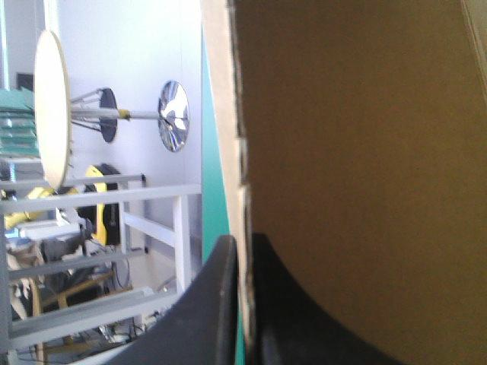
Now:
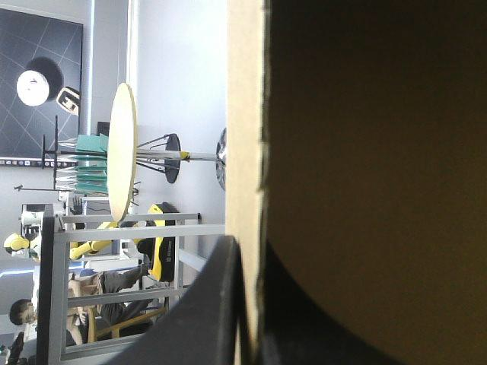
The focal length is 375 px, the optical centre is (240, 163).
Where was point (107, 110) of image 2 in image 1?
[26, 61]
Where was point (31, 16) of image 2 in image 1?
out of view
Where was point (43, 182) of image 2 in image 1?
out of view
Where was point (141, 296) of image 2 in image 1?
[87, 263]
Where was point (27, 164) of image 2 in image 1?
out of view
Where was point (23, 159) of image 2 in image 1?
out of view
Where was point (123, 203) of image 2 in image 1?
[60, 169]
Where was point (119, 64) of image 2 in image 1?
[37, 10]
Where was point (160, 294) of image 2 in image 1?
[107, 260]
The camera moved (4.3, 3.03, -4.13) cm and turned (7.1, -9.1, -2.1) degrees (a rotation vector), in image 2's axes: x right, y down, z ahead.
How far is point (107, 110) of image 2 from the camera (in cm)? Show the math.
Match in image 1: (26, 61)
Lens distortion: small
With the camera's turn undone = (26, 61) rotated by (-7.1, 9.1, 2.1) degrees = (106, 109)
Parallax in x = 106 - 107 = -1 px, too small to triangulate
Estimated depth ≈ 561.6 cm
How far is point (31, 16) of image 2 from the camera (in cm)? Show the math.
Match in image 1: out of view, so can't triangulate
Estimated depth ≈ 537.1 cm
